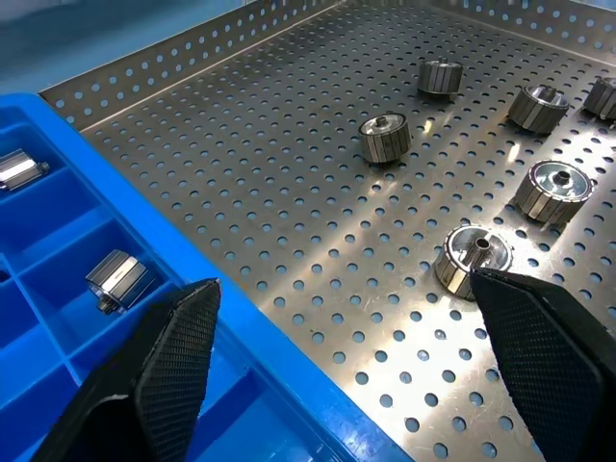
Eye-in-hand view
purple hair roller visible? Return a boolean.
False
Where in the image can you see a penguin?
The camera can't see the penguin from here.
